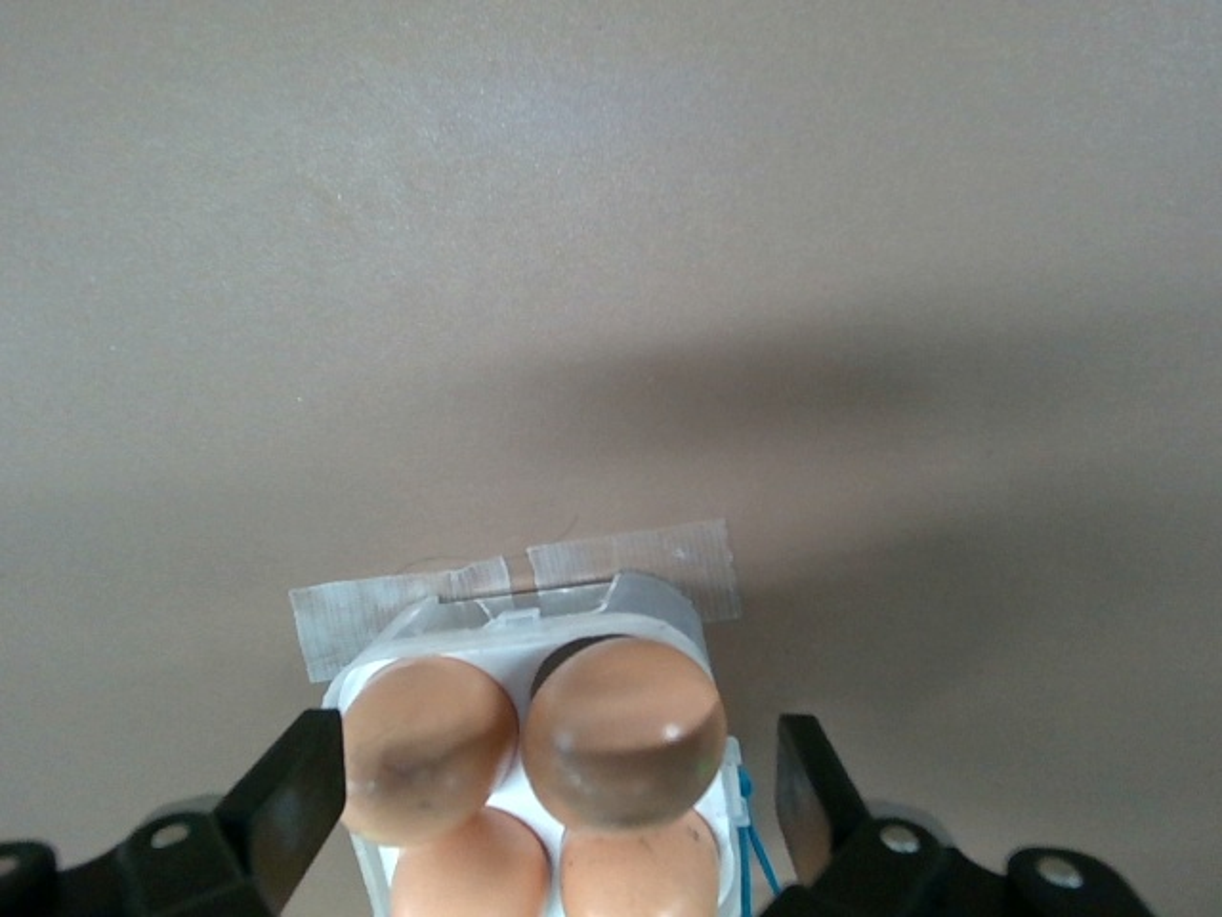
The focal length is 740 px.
[request] is the egg @ 625,736 thinner than 63 millimeters across
(A) Yes
(B) No
[reply] (A)
[request] What's the camera's distance to the box @ 655,604?
(A) 346 millimeters
(B) 600 millimeters
(C) 200 millimeters
(D) 115 millimeters
[reply] (C)
[request] Using depth, how far is the box @ 655,604 from the egg @ 625,736?
(A) 47 millimeters
(B) 81 millimeters
[reply] (A)
[request] how far away is the egg @ 625,736 from the camera in this shot
(A) 159 millimeters
(B) 997 millimeters
(C) 540 millimeters
(D) 293 millimeters
[reply] (A)
